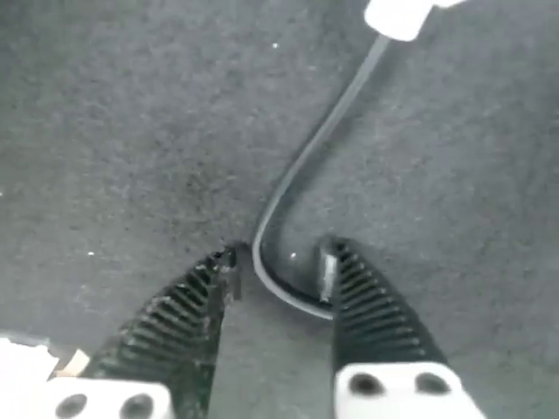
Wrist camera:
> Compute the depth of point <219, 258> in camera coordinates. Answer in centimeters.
Around 12.1 cm.
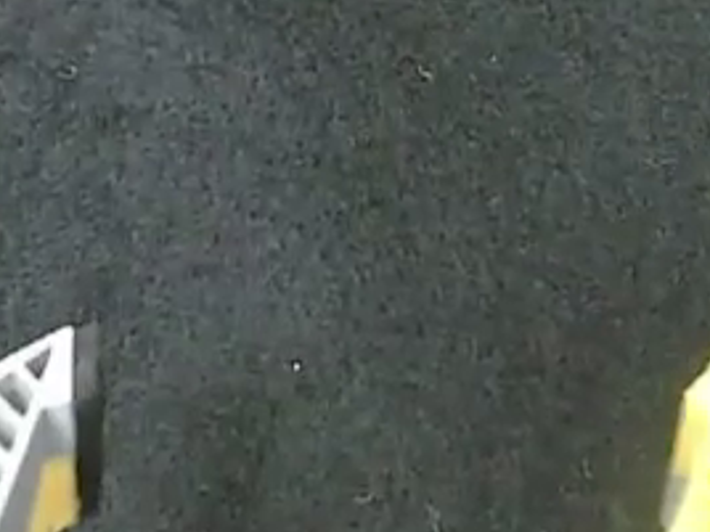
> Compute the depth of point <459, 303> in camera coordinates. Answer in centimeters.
Around 18.9 cm.
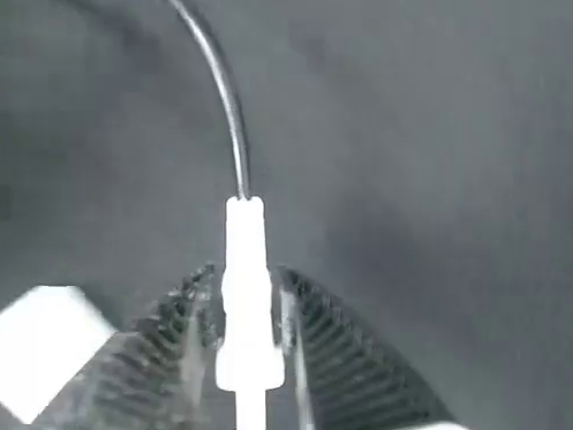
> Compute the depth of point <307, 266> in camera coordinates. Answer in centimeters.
Around 17.4 cm.
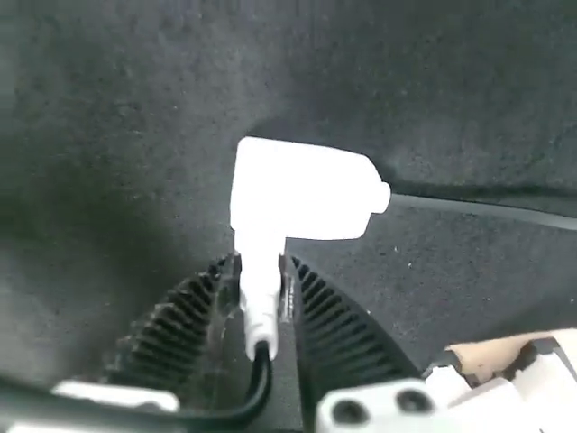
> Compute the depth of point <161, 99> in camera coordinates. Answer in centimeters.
Around 13.7 cm.
